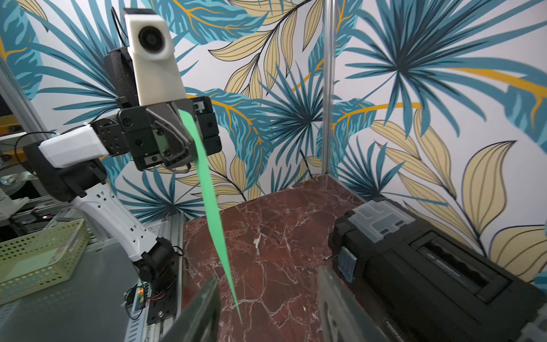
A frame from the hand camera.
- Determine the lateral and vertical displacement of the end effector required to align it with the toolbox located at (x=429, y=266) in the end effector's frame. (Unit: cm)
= right 29.8 / down 22.5
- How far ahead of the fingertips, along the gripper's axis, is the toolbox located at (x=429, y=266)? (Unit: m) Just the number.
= 0.184
